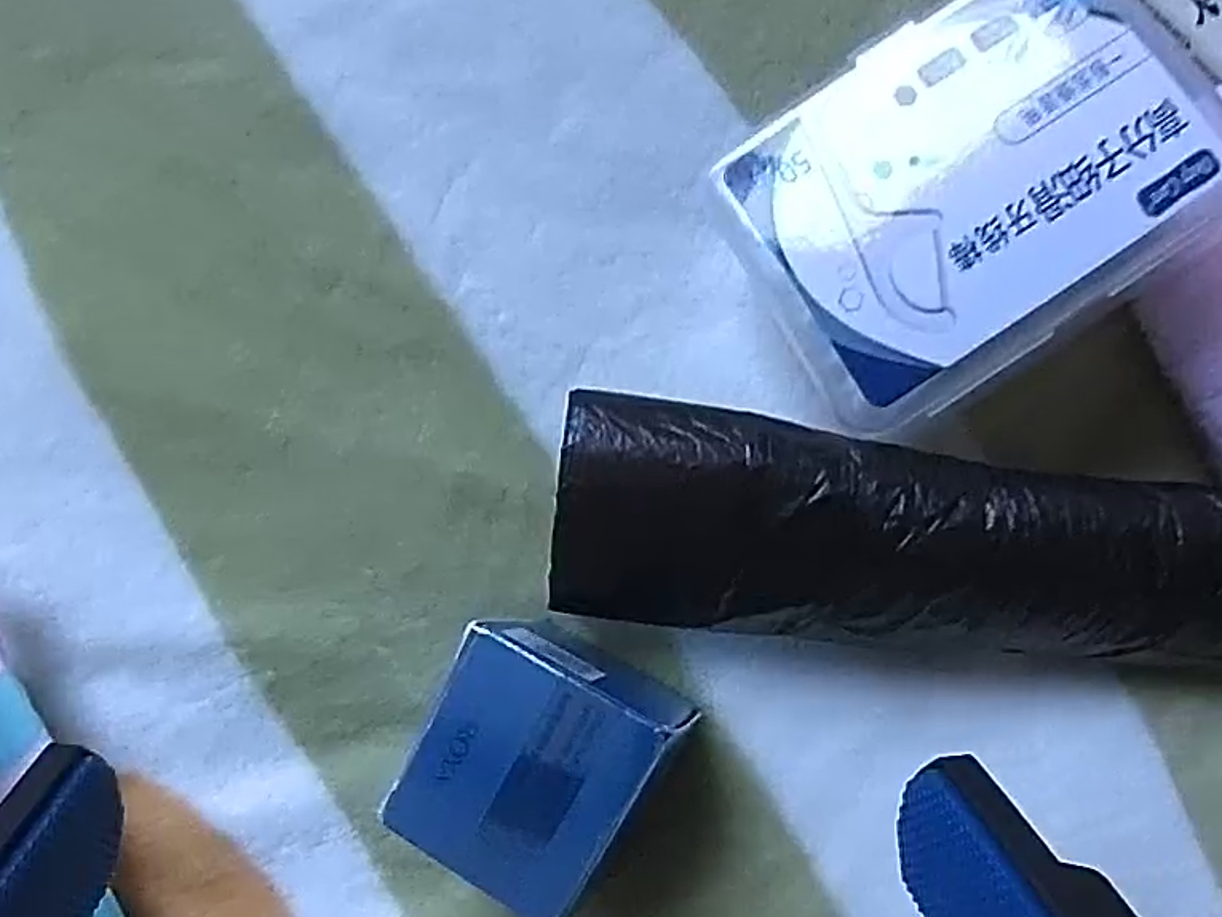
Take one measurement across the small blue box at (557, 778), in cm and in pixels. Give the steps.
Real span ≈ 3.3 cm
Opposite edges: (438, 701), (623, 820)
Span in the image = √((623 - 438)² + (820 - 701)²) = 220 px
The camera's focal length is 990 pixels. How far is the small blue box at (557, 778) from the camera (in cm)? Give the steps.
Depth = focal length · real span / span in the image = 990 · 3.3 / 220 = 14.8 cm
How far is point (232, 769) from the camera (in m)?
0.185
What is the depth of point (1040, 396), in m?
0.171
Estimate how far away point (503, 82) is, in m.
0.193
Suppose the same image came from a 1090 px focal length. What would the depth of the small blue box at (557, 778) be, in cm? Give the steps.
Depth = focal length · real span / span in the image = 1090 · 3.3 / 220 = 16.4 cm
